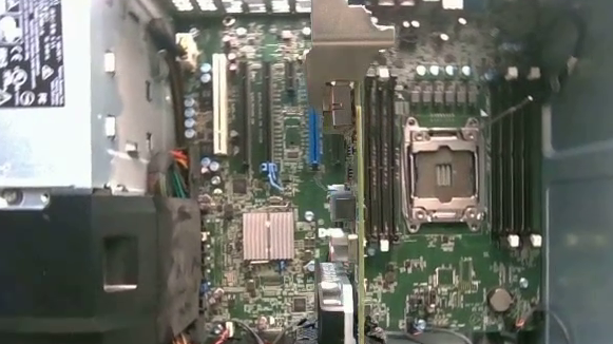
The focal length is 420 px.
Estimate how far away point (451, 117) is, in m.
0.374
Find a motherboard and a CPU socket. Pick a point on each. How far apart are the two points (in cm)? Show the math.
Motherboard: pixel (452, 110), depth: about 37.4 cm
CPU socket: pixel (442, 159), depth: about 37.2 cm
Difference in the image plane: about 4.6 cm
Depth difference = 37.4 - 37.2 = 0.2 cm
Distance = sqrt(difference in the image plane^2 + depth difference^2) = sqrt(4.6^2 + 0.2^2) = 4.6 cm
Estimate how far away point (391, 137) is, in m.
0.369
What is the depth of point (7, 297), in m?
0.220
